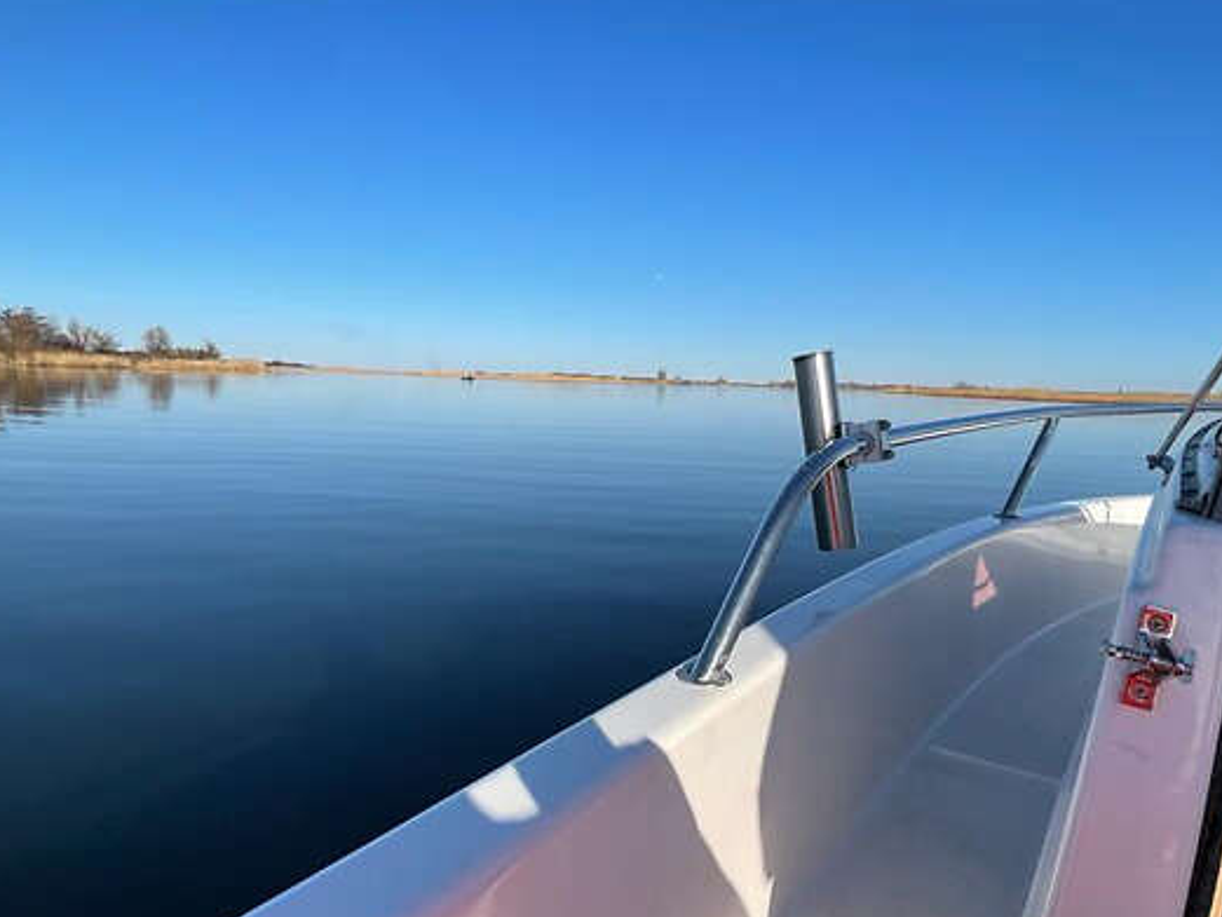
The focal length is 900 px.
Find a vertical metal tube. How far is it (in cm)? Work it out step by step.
Location: (817, 439)
Edges: (812, 352), (838, 549)
Apparent size = √((838 - 812)² + (549 - 352)²) = 199 px
Real size ≈ 24.6 cm
Distance = focal length · real size / apparent size = 900 · 24.6 / 199 = 111.3 cm
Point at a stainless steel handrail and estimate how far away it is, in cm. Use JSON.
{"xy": [864, 451], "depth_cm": 112.1}
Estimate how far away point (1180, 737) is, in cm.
74.7
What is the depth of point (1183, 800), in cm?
74.8
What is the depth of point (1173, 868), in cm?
75.4
